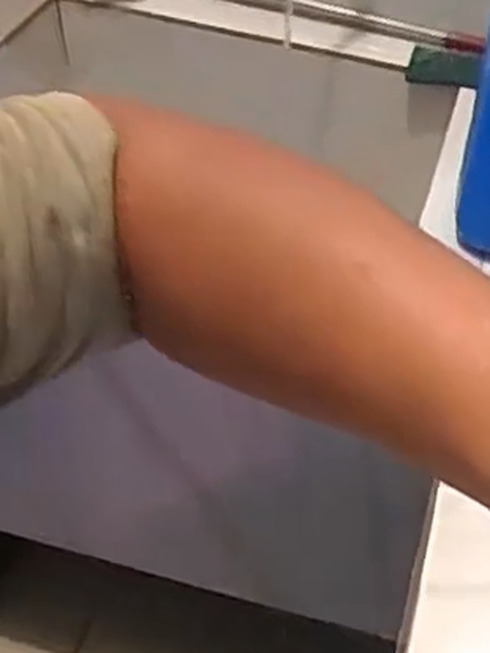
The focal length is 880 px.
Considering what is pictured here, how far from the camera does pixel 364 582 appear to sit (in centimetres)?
106.9

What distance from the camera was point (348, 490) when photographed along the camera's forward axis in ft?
3.135

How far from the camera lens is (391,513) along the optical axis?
3.172 ft

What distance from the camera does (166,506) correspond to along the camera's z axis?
107.7 centimetres

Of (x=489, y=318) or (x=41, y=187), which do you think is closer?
(x=489, y=318)

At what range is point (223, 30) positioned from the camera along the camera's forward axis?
4.158ft

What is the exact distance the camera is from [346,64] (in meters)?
1.233

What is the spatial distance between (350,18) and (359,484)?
0.688m

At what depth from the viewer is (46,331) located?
1.037 feet

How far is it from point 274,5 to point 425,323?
1139 millimetres

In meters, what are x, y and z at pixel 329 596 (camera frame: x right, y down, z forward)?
(0.108, 0.346, 1.104)

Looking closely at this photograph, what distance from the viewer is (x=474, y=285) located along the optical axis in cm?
27.5

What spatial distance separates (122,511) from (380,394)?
887 mm

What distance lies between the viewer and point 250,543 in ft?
3.532

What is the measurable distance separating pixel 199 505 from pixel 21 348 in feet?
2.550

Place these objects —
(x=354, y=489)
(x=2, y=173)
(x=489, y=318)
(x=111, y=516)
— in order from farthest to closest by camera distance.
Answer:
1. (x=111, y=516)
2. (x=354, y=489)
3. (x=2, y=173)
4. (x=489, y=318)

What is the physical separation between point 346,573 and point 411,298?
853 millimetres

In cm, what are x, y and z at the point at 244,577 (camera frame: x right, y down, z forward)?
(-0.1, 32.7, 112.8)

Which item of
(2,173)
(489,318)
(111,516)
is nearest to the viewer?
(489,318)

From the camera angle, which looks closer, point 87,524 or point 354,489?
point 354,489

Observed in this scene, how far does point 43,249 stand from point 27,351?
37mm

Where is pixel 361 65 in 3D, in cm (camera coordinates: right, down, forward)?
(15.9, -35.1, 122.5)

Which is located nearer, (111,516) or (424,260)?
(424,260)
